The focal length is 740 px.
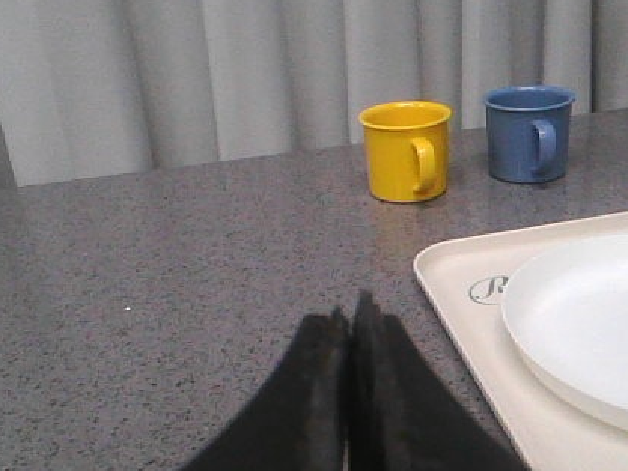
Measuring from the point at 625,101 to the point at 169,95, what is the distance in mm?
506

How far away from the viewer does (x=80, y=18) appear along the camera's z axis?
0.707 meters

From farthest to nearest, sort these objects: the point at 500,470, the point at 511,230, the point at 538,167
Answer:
the point at 538,167
the point at 511,230
the point at 500,470

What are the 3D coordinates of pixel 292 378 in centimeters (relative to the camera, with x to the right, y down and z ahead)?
(-0.3, 1.9, 9.8)

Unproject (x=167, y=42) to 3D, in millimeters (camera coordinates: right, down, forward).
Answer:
(-146, -193, 742)

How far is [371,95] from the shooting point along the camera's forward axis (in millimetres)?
776

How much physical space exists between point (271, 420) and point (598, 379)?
0.328m

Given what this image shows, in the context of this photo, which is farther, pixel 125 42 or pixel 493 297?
pixel 125 42

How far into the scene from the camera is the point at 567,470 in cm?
32.2

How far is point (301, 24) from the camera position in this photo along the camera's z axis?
0.750 m

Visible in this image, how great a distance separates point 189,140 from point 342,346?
0.701 metres

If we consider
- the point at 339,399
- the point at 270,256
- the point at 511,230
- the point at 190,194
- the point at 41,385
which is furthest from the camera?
the point at 190,194

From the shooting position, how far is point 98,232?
63.0 centimetres

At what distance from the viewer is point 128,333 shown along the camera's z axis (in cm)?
47.3

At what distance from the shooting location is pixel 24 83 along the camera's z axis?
2.373ft

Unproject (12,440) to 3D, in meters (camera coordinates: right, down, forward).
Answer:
(-0.151, 0.102, 0.388)

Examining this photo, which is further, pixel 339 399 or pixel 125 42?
pixel 125 42

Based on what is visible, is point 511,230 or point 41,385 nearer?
point 41,385

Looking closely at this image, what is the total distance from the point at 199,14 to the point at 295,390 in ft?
2.260

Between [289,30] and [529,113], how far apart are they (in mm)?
274

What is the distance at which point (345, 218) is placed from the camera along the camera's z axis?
604 mm

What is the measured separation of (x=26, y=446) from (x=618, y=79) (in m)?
0.704

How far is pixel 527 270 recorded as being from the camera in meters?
0.448
